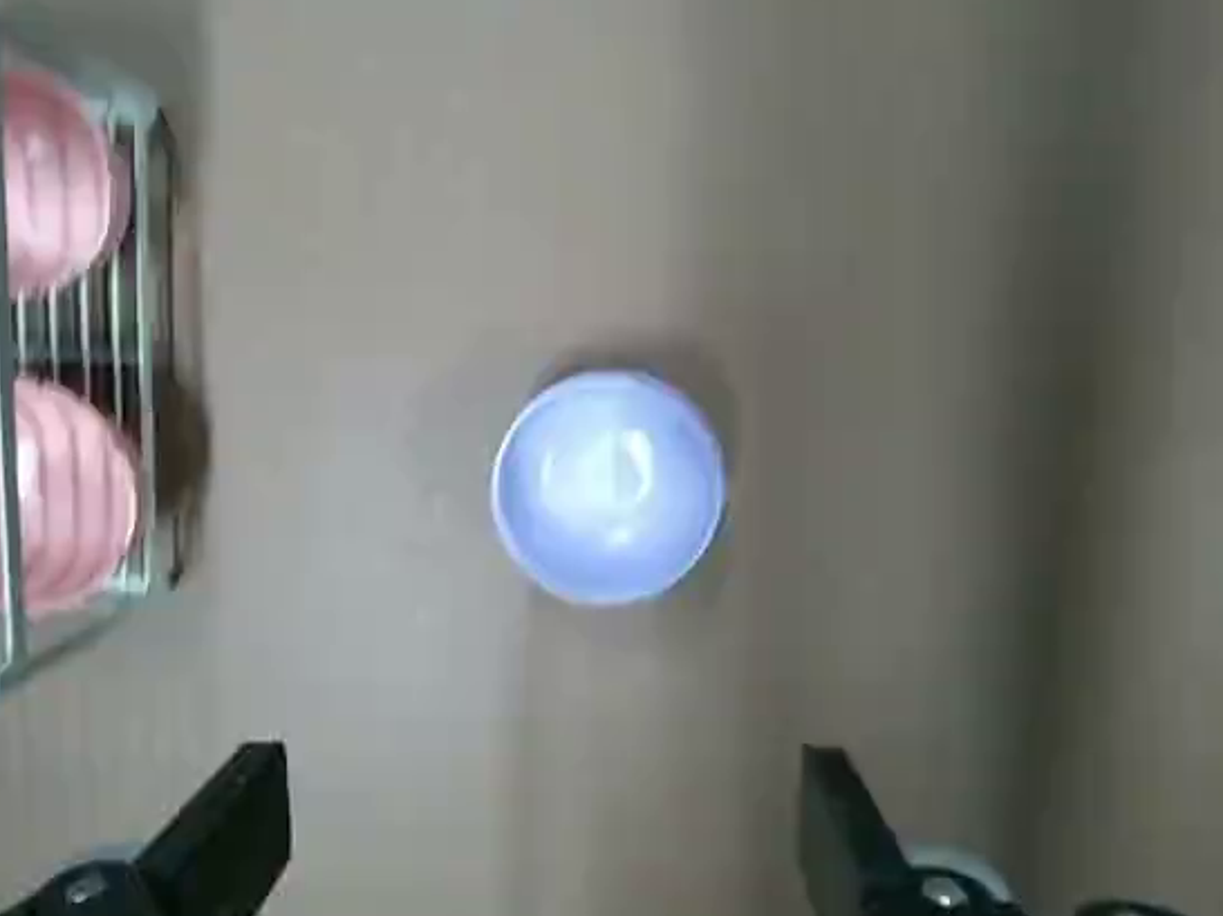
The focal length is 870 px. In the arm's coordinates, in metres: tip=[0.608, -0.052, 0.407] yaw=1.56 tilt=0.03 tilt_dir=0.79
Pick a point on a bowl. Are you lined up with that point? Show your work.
Bowl: at (608, 475)
Going straight down, the gripper lands at: (580, 467)
Error right in the image ~ 0.017 m
Error up in the image ~ -0.006 m
Image right, in the arm's axes = (cos(yaw), sin(yaw)) = (cos(1.56), sin(1.56)) = (0.011, 1.000)
Image up, in the arm's axes = (-sin(yaw), cos(yaw)) = (-1.000, 0.011)
Move = error right * image right + error up * image up = 0.017 * (0.011, 1.000) + (-0.006) * (-1.000, 0.011) = (0.006, 0.017) m
Goal = tip + move = (0.608, -0.052) + (0.006, 0.017) = (0.614, -0.035) m
Length of the move = sqrt(0.006**2 + 0.017**2) = 0.018 m
Lined up (within 0.02 m)? 0.018 < 0.02, so yes
